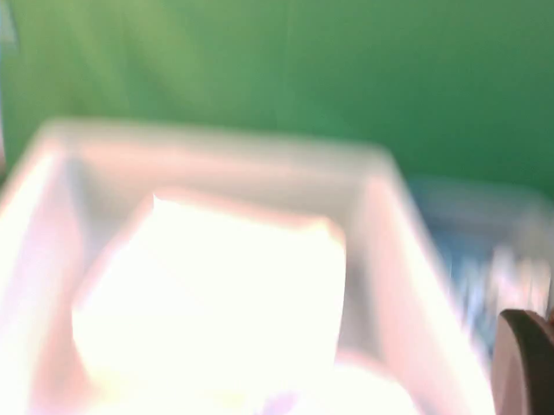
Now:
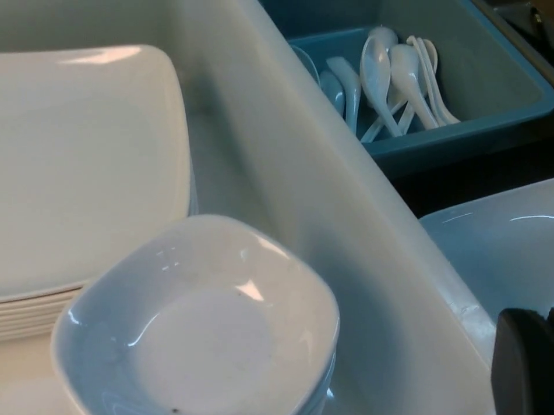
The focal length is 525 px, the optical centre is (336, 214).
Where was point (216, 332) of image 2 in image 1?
out of view
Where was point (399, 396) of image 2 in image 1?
out of view
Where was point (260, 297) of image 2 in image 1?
out of view
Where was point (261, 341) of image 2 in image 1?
out of view
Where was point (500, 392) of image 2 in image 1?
on the gripper
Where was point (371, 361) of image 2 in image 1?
out of view
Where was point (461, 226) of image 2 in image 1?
out of view
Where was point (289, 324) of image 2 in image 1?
out of view
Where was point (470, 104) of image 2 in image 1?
out of view
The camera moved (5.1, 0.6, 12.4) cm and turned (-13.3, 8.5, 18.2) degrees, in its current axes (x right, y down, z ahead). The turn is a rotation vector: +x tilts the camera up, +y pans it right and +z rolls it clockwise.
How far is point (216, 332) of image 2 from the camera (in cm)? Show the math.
Same point in image 1: out of view, so can't triangulate
Depth: about 27.9 cm
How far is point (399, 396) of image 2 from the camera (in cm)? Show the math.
Same point in image 1: out of view, so can't triangulate
Depth: about 32.9 cm
